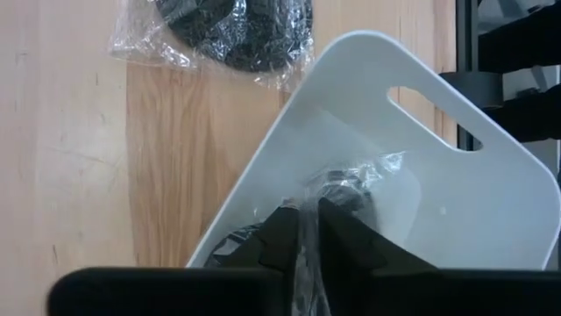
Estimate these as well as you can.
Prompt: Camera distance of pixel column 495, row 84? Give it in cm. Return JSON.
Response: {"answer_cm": 22.8}

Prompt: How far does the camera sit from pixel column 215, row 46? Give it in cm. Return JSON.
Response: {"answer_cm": 17.1}

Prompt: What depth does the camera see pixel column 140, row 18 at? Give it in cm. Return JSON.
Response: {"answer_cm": 16.4}

